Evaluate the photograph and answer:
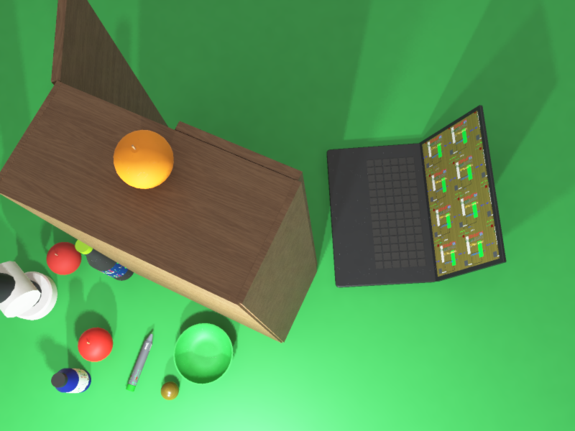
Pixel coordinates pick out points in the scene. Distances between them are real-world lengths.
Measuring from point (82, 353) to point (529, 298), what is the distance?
98.6 centimetres

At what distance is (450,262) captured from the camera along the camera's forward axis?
1.281 meters

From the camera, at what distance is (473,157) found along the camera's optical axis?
1244mm

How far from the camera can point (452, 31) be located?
59.38 inches

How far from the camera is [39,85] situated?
1563 mm

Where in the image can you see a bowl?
(203, 354)

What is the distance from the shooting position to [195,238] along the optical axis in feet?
2.535

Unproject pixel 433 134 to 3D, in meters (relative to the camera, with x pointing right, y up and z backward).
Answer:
(0.338, 0.187, -1.371)

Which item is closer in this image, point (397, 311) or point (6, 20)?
point (397, 311)

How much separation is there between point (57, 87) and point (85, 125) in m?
0.077

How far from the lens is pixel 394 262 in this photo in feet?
4.393

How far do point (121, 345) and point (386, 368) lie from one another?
23.52 inches

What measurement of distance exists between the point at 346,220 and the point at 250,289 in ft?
2.150

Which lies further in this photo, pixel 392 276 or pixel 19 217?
pixel 19 217

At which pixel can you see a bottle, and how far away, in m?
[71,380], 1.248 m

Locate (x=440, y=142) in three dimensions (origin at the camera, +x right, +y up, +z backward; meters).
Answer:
(0.347, 0.166, -1.346)

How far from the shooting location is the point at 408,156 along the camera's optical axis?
141.0 centimetres

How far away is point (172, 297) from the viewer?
137.1 cm

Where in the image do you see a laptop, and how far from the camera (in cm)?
(415, 208), 137.1 cm

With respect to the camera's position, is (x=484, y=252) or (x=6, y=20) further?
(x=6, y=20)

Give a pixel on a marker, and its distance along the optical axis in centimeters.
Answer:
[139, 363], 131.6 centimeters
